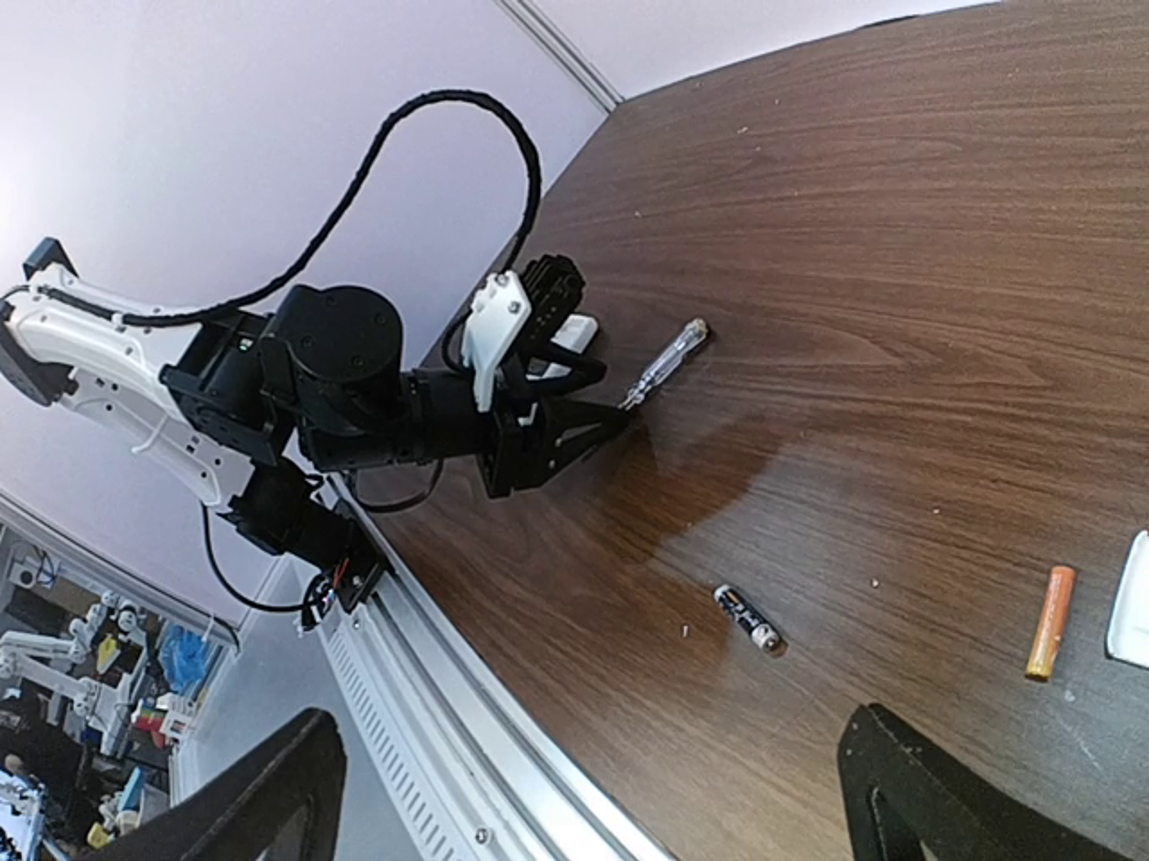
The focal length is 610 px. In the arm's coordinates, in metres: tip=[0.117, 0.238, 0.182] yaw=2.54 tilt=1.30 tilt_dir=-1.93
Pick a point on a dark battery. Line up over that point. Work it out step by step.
Dark battery: at (749, 619)
Going straight down, the gripper lands at: (889, 805)
Error right in the image: about -0.043 m
Error up in the image: about 0.099 m
Image right, in the arm's axes = (cos(yaw), sin(yaw)) = (cos(2.54), sin(2.54)) = (-0.824, 0.566)
Image up, in the arm's axes = (-sin(yaw), cos(yaw)) = (-0.566, -0.824)
Move = error right * image right + error up * image up = -0.043 * (-0.824, 0.566) + 0.099 * (-0.566, -0.824) = (-0.021, -0.106) m
Goal = tip + move = (0.117, 0.238) + (-0.021, -0.106) = (0.096, 0.132) m
Distance to move = sqrt((-0.021)^2 + (-0.106)^2) = 0.108 m
Lined up already (within 0.02 m)? 0.108 >= 0.02, so no
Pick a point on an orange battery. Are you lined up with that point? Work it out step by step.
Orange battery: at (1051, 621)
Going straight down, the gripper lands at: (889, 805)
Error right in the image: about 0.082 m
Error up in the image: about 0.043 m
Image right, in the arm's axes = (cos(yaw), sin(yaw)) = (cos(2.54), sin(2.54)) = (-0.824, 0.566)
Image up, in the arm's axes = (-sin(yaw), cos(yaw)) = (-0.566, -0.824)
Move = error right * image right + error up * image up = 0.082 * (-0.824, 0.566) + 0.043 * (-0.566, -0.824) = (-0.092, 0.011) m
Goal = tip + move = (0.117, 0.238) + (-0.092, 0.011) = (0.025, 0.249) m
Distance to move = sqrt((-0.092)^2 + 0.011^2) = 0.093 m
Lined up (within 0.02 m)? 0.093 >= 0.02, so no
